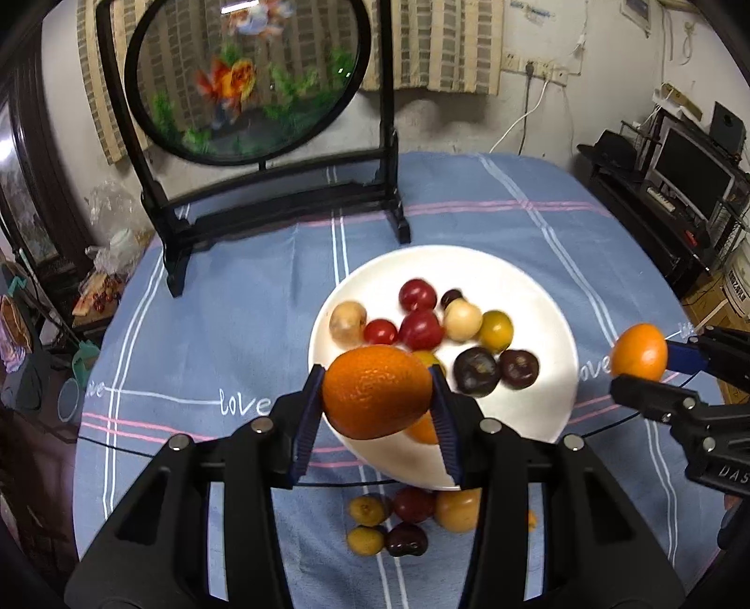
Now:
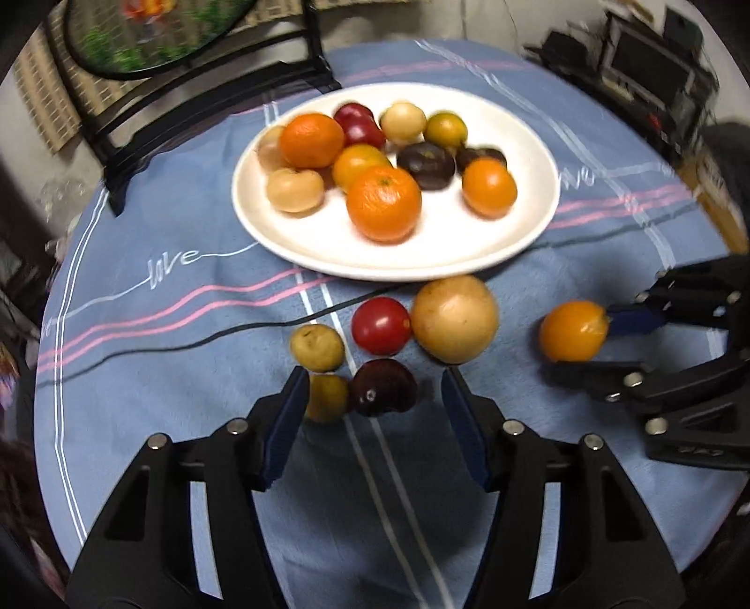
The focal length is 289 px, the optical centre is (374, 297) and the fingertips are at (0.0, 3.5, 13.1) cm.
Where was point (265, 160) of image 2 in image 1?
[337, 339]
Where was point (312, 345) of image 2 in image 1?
[366, 514]
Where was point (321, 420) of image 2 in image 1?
[361, 552]
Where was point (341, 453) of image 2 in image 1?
[370, 570]
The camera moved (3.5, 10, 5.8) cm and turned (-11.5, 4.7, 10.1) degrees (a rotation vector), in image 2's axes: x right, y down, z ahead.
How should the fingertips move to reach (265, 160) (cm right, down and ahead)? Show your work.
Same point in image 1: (337, 339)
Lens distortion: too large to triangulate
Depth ~ 19.8 cm
Right of the camera ~ -8.6 cm
Down from the camera ~ -10.8 cm
Offset = (right, down, depth) - fingertips = (-8.6, -10.8, 19.8) - (0.0, 3.5, 13.1) = (-8.6, -14.3, 6.7) cm
Would closing now pinch that exact spot? no
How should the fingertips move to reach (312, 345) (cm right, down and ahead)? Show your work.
Same point in image 1: (366, 514)
Lens distortion: too large to triangulate
Depth ~ 14.0 cm
Right of the camera = (x - centre x) * depth / focal length = (312 - 374) * 14.0 / 289 = -3.0 cm
Down from the camera = (y - centre y) * depth / focal length = (345 - 297) * 14.0 / 289 = 2.3 cm
Offset = (right, down, depth) - fingertips = (-3.0, 2.3, 14.0) - (0.0, 3.5, 13.1) = (-3.0, -1.2, 0.9) cm
Would closing now pinch that exact spot? maybe
